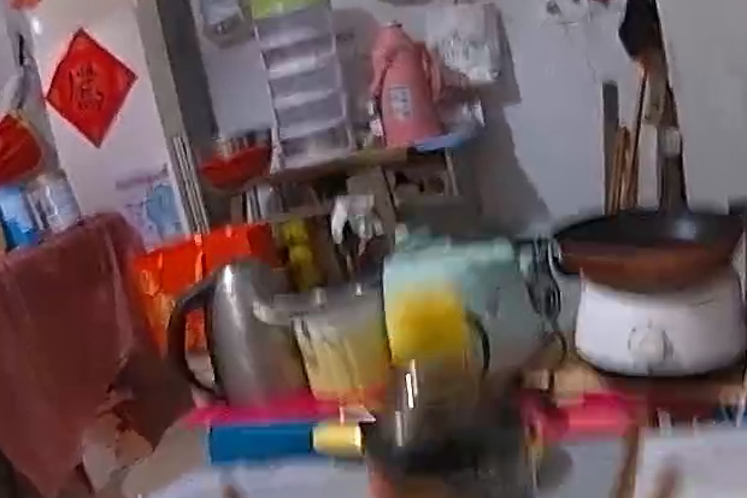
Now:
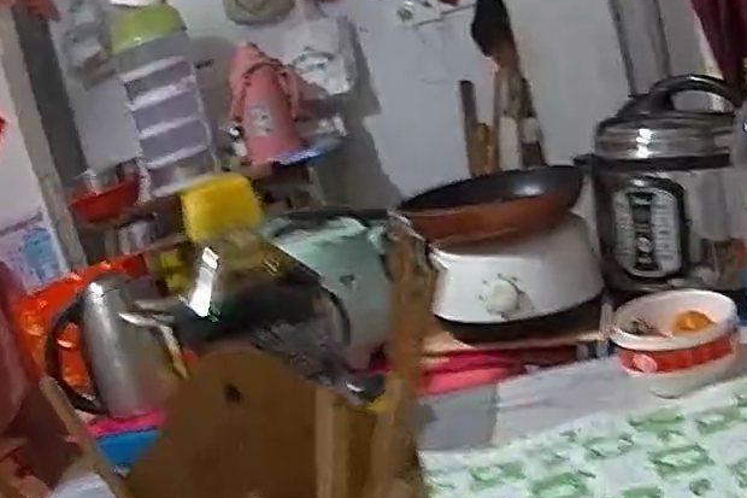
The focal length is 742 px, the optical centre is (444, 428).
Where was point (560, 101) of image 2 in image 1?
[705, 117]
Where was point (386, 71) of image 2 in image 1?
[529, 63]
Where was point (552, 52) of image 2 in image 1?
[700, 66]
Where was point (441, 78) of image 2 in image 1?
[585, 78]
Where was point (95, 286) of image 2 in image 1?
[228, 272]
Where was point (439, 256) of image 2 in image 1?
[584, 289]
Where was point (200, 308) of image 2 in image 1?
[400, 435]
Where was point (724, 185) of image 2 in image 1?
out of view
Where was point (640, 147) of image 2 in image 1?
out of view
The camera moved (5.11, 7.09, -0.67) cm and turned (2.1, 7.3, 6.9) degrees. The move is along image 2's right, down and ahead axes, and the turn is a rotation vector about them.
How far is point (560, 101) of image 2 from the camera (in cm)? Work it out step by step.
Same point in image 1: (705, 117)
Lens distortion: too large to triangulate
Estimated depth ~ 208.1 cm
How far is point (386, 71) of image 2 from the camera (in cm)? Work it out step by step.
Same point in image 1: (529, 63)
Lens distortion: too large to triangulate
Estimated depth ~ 223.1 cm
